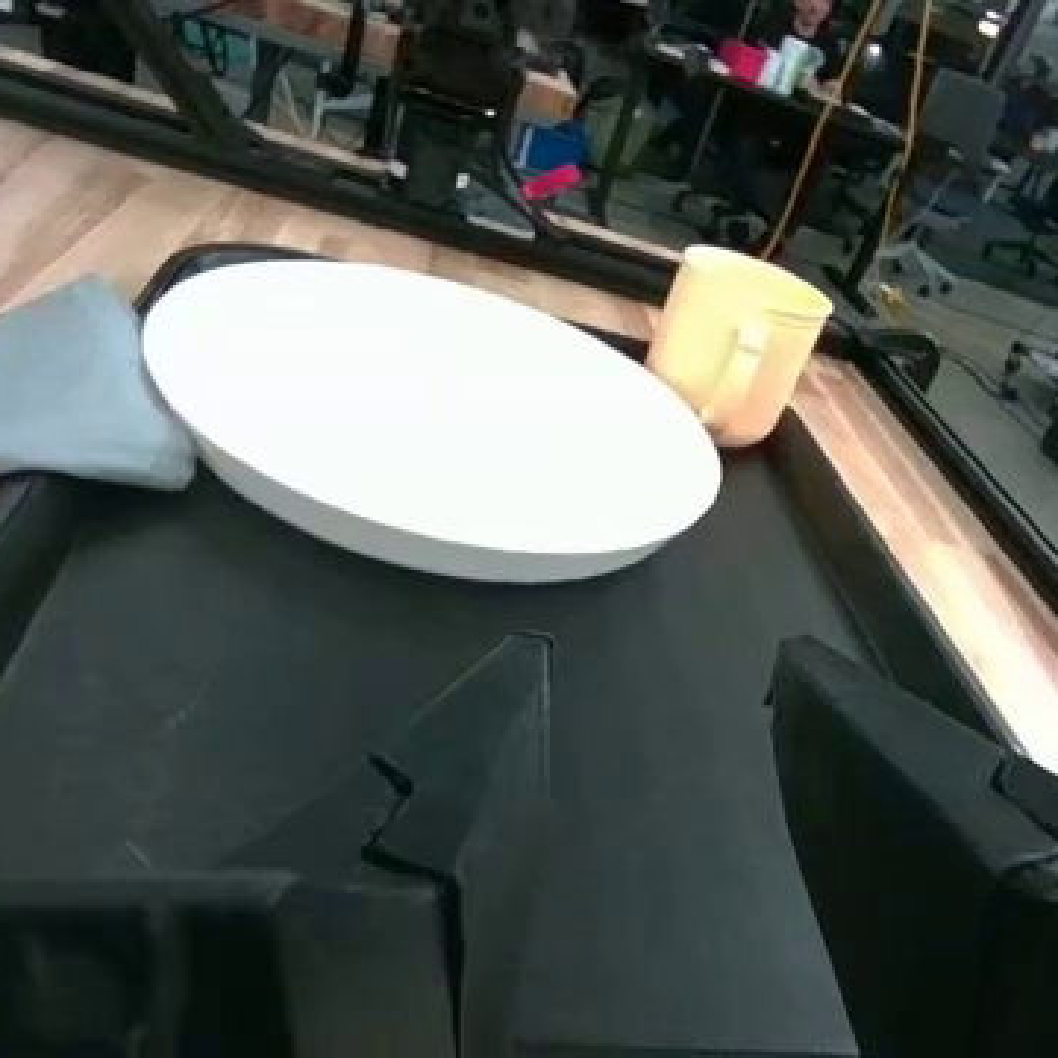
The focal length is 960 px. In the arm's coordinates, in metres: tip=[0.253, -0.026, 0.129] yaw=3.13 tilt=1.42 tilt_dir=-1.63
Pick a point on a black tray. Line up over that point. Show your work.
Black tray: pixel (148, 662)
Where the gripper would land: below the image
Gap right in the image ≈ -0.109 m
Gap up in the image ≈ 0.139 m
Image right, in the arm's axes = (cos(yaw), sin(yaw)) = (cos(3.13), sin(3.13)) = (-1.000, 0.012)
Image up, in the arm's axes = (-sin(yaw), cos(yaw)) = (-0.012, -1.000)
Move = gap right * image right + gap up * image up = -0.109 * (-1.000, 0.012) + 0.139 * (-0.012, -1.000) = (0.107, -0.140) m
New position = tip + move = (0.253, -0.026) + (0.107, -0.140) = (0.360, -0.166) m
Length of the move = sqrt(0.107^2 + (-0.140)^2) = 0.176 m
Lined up to begin with (within 0.02 m)? 0.176 >= 0.02, so no
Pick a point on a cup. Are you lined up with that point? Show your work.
Cup: pixel (745, 312)
Where the gripper would land: below the image
Gap right in the image ≈ 0.088 m
Gap up in the image ≈ 0.412 m
Image right, in the arm's axes = (cos(yaw), sin(yaw)) = (cos(3.13), sin(3.13)) = (-1.000, 0.012)
Image up, in the arm's axes = (-sin(yaw), cos(yaw)) = (-0.012, -1.000)
Move = gap right * image right + gap up * image up = 0.088 * (-1.000, 0.012) + 0.412 * (-0.012, -1.000) = (-0.093, -0.411) m
New position = tip + move = (0.253, -0.026) + (-0.093, -0.411) = (0.160, -0.437) m
Length of the move = sqrt((-0.093)^2 + (-0.411)^2) = 0.421 m
Lined up (within 0.02 m)? 0.421 >= 0.02, so no
